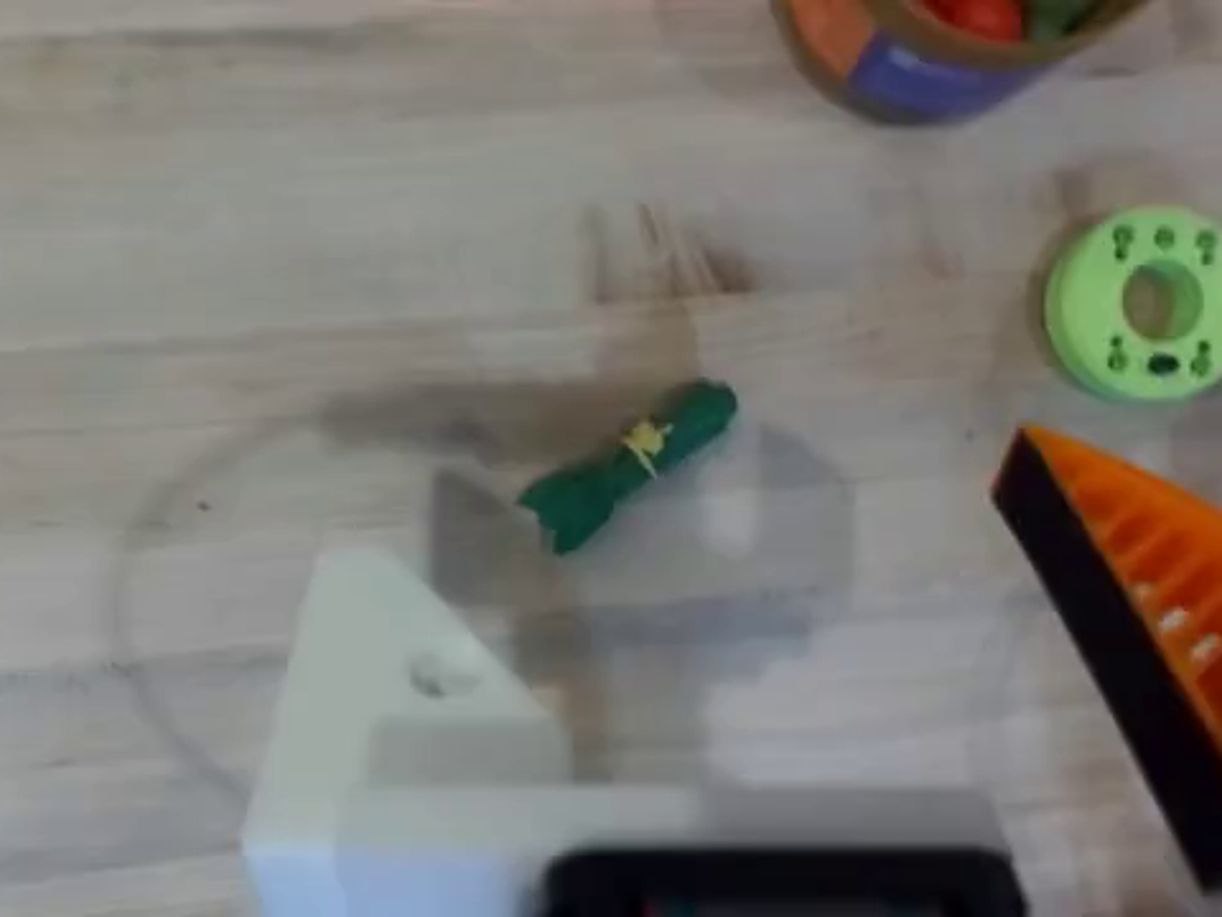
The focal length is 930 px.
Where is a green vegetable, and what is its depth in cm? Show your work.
Pixel: (630, 469)
Edges: (541, 525), (734, 392)
Span in pixels = sqrt((734 - 541)**2 + (525 - 392)**2) = 234 px
True span ~ 10.6 cm
Distance from the camera = focal length * true span / span in pixels = 930 * 10.6 / 234 = 42.1 cm
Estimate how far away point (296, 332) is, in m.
0.420
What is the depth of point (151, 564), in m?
0.404
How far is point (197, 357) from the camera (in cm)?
41.6
